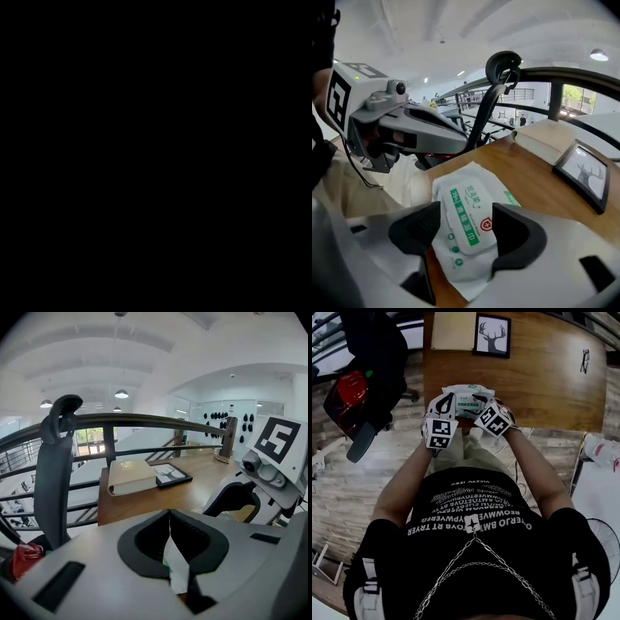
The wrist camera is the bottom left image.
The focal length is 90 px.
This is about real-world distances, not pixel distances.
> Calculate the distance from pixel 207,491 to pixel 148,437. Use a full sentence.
From pixel 207,491 to pixel 148,437 it is 80.9 inches.
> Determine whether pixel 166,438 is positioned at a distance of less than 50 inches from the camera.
No
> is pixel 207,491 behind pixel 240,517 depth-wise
Yes
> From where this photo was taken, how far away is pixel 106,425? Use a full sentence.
In camera coordinates, pixel 106,425 has a depth of 18.0 inches.
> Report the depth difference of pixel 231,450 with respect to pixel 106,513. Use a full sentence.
In this image, pixel 231,450 is behind pixel 106,513 by roughly 38.3 inches.
